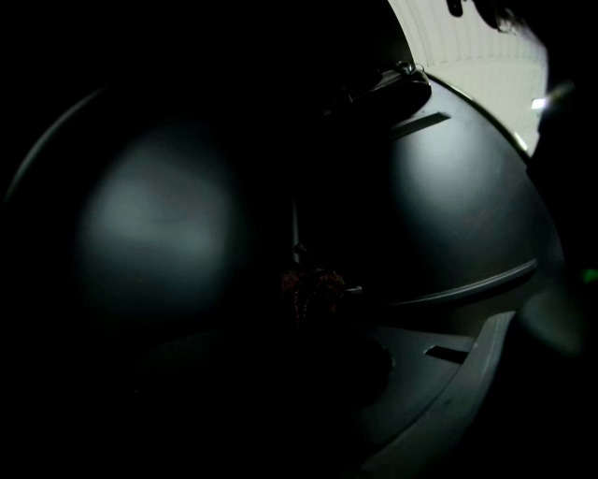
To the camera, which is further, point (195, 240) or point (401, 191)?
point (401, 191)

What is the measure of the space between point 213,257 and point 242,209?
0.213 ft

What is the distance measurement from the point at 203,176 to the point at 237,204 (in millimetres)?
48

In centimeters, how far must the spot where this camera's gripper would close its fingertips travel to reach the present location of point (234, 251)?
8.8

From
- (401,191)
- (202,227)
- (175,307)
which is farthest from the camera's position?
(401,191)

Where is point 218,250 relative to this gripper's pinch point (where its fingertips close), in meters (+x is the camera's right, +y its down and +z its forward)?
(-0.084, -0.042, 0.011)

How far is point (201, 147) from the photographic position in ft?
0.407

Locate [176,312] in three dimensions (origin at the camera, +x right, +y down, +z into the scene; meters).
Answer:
(-0.094, 0.057, 0.080)

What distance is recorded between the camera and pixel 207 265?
0.365 feet

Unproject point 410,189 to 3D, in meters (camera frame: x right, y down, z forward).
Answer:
(0.140, -0.061, 0.145)

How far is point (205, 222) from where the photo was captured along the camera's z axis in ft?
0.382

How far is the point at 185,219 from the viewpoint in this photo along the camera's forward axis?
0.103 metres

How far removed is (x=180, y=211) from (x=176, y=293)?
0.222 feet

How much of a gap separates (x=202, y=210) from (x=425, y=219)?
9.47 inches

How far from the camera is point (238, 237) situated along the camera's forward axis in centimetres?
14.3

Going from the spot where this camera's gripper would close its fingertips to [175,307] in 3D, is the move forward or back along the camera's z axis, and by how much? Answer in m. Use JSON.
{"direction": "back", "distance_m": 0.029}

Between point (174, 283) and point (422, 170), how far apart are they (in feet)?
0.927

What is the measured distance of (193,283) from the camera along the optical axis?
0.321 ft

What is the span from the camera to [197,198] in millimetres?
115

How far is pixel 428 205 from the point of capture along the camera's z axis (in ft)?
0.430

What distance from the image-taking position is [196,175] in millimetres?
117

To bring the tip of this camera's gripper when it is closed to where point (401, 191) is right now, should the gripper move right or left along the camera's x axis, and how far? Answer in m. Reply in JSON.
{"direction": "right", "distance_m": 0.122}

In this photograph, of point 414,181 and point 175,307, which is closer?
point 175,307

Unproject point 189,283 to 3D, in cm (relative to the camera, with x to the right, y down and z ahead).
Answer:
(-8.9, 3.7, 9.5)

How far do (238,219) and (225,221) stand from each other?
0.016 metres

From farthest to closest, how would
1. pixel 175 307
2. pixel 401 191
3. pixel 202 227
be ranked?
1. pixel 401 191
2. pixel 202 227
3. pixel 175 307
